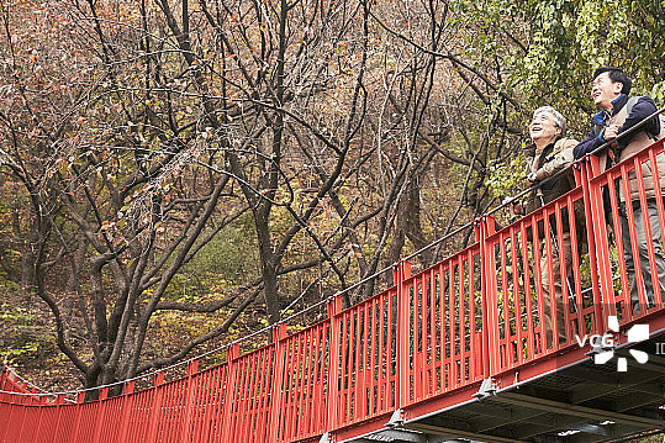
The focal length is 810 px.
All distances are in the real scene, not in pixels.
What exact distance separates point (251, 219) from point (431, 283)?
58.6ft

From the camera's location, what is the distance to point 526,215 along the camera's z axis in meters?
4.82

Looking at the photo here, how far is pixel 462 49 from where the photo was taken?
13286 mm

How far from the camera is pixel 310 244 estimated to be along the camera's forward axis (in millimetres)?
18553

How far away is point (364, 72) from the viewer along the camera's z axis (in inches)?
495

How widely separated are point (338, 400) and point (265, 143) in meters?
11.4

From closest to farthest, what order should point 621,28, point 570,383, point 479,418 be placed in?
1. point 570,383
2. point 479,418
3. point 621,28

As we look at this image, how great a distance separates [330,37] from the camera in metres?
12.4

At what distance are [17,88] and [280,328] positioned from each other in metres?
7.69

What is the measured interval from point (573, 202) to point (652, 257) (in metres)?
0.58

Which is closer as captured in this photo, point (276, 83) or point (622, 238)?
point (622, 238)

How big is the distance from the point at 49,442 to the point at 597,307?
358 inches

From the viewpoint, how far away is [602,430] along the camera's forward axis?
631 cm

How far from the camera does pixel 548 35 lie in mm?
9871

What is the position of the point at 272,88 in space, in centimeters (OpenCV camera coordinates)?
(-88, -194, 1175)

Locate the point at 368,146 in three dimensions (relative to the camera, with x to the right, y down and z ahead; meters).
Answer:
(0.69, -1.44, 15.51)

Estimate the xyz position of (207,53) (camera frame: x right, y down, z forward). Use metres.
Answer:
(-1.80, -2.42, 11.66)

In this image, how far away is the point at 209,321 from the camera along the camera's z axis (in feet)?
65.3

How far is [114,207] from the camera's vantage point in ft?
48.5

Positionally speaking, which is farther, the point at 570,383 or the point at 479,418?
the point at 479,418

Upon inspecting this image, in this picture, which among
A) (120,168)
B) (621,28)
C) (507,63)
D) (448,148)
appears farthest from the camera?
(448,148)

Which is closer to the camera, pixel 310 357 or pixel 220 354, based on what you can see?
pixel 310 357

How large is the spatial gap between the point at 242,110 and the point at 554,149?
7049 millimetres
